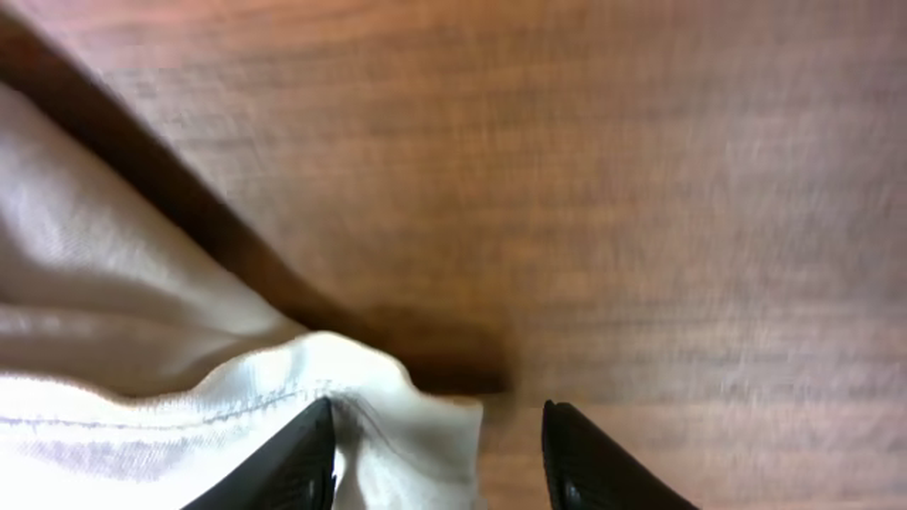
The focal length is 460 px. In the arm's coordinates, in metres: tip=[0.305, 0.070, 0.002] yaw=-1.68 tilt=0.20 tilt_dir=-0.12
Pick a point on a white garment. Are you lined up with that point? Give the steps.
White garment: pixel (128, 313)
Going straight down, the gripper lands at: (448, 397)
Error right in the picture: about -0.073 m
Error up in the picture: about 0.019 m
Picture right, in the arm's axes = (cos(yaw), sin(yaw)) = (cos(-1.68), sin(-1.68)) = (-0.109, -0.994)
Picture up, in the arm's axes = (-sin(yaw), cos(yaw)) = (0.994, -0.109)
Move = error right * picture right + error up * picture up = -0.073 * (-0.109, -0.994) + 0.019 * (0.994, -0.109) = (0.027, 0.070) m
Goal = tip + move = (0.305, 0.070) + (0.027, 0.070) = (0.332, 0.140) m
Distance to move = sqrt(0.027^2 + 0.070^2) = 0.075 m
Lined up (within 0.02 m)? 0.075 >= 0.02, so no
